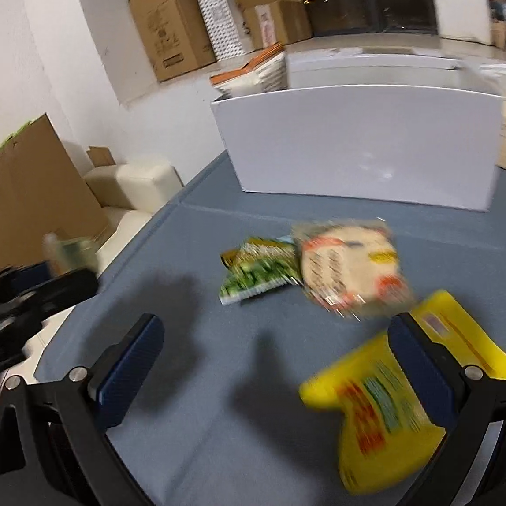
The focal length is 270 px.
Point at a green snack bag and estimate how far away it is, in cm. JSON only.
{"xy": [258, 273], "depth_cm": 19.3}
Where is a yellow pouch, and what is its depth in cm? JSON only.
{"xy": [388, 396], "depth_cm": 11.4}
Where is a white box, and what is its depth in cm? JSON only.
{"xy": [365, 148], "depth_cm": 22.6}
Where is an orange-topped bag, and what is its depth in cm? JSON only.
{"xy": [250, 73], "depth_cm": 23.2}
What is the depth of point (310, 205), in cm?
28.2
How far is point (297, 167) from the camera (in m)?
0.27
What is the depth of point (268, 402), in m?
0.15
